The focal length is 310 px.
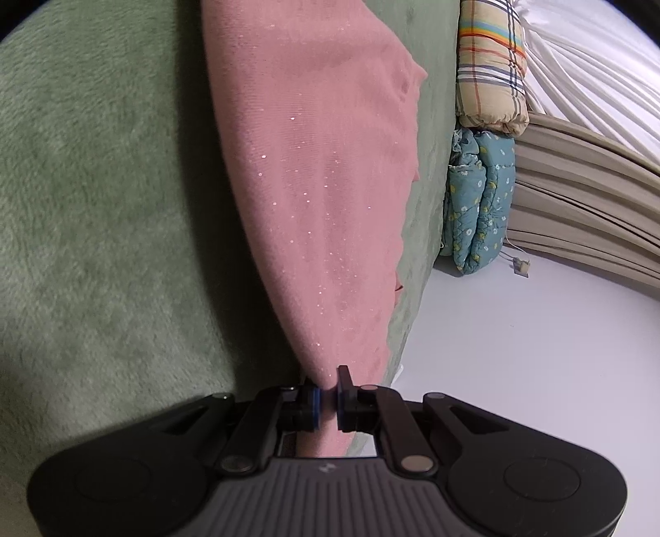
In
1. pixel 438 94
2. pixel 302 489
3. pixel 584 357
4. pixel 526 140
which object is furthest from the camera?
pixel 526 140

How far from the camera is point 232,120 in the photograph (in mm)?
68

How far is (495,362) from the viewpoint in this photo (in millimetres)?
1016

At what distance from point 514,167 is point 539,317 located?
0.723 metres

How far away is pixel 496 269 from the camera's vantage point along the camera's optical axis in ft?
4.825

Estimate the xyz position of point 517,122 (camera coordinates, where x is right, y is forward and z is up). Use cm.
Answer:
(81.7, 95.4, 76.5)

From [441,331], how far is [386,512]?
1.185 meters

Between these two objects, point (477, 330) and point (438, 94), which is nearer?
point (438, 94)

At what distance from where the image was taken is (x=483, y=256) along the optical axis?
1344 mm

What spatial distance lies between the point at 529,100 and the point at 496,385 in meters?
1.426

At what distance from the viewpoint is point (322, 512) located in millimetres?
48

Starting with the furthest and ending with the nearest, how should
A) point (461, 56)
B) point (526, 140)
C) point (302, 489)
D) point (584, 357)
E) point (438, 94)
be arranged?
point (526, 140)
point (584, 357)
point (461, 56)
point (438, 94)
point (302, 489)

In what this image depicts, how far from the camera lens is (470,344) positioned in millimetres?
1091

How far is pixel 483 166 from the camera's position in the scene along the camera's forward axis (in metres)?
1.101

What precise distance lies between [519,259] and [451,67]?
122.6cm

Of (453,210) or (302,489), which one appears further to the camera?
(453,210)

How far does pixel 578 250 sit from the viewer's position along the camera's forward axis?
4.597ft

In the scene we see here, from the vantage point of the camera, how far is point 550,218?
4.667ft

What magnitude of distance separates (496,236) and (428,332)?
2.198ft

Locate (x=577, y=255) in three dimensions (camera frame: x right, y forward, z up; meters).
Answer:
(1.570, 1.425, 0.281)

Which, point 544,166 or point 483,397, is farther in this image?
point 544,166

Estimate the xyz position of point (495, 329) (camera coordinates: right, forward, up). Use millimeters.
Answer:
(708, 1146, -118)

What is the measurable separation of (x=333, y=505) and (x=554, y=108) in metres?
1.889
